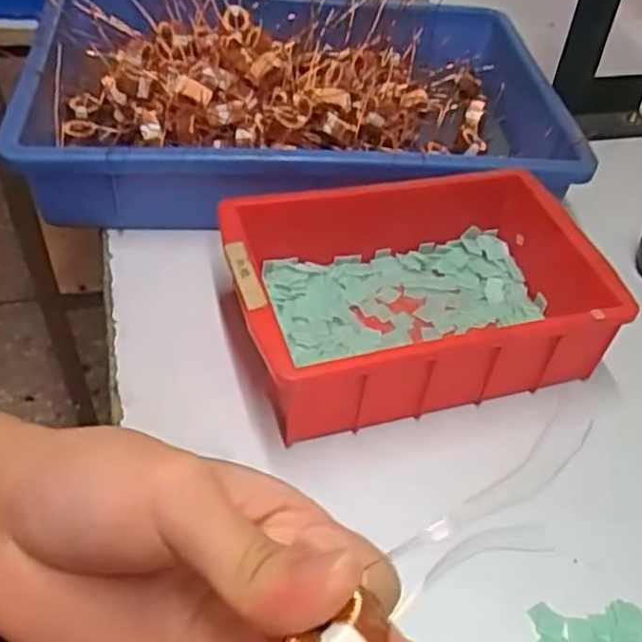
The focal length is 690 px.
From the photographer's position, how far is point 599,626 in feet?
0.96

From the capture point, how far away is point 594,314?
0.35 m

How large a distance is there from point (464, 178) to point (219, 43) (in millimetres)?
233

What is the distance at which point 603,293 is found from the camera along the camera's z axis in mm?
365

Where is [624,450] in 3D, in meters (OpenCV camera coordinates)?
(0.167, 0.072, 0.367)

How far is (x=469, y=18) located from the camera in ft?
1.96

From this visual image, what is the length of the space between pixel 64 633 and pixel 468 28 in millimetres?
565

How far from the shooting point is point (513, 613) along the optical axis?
0.30m

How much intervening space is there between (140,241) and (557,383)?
27.4cm

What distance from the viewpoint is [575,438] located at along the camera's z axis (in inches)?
14.64

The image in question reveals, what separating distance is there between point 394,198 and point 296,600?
0.30m

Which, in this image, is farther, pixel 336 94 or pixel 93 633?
pixel 336 94

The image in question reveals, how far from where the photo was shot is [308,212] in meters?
0.40

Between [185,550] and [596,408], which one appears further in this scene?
[596,408]

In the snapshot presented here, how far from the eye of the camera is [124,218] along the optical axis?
0.45 metres

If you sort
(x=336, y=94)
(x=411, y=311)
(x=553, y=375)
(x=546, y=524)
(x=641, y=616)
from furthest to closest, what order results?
(x=336, y=94) → (x=411, y=311) → (x=553, y=375) → (x=546, y=524) → (x=641, y=616)

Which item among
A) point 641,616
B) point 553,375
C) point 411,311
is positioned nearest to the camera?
point 641,616

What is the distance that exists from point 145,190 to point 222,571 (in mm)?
313

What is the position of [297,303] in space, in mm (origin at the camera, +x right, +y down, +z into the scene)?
(-13, -10, 408)

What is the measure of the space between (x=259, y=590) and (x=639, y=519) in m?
0.26

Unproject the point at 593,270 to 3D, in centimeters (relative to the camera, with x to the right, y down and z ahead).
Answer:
(15.0, -2.8, 37.4)

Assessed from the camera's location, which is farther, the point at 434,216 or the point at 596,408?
the point at 434,216

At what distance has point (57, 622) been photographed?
0.18 meters
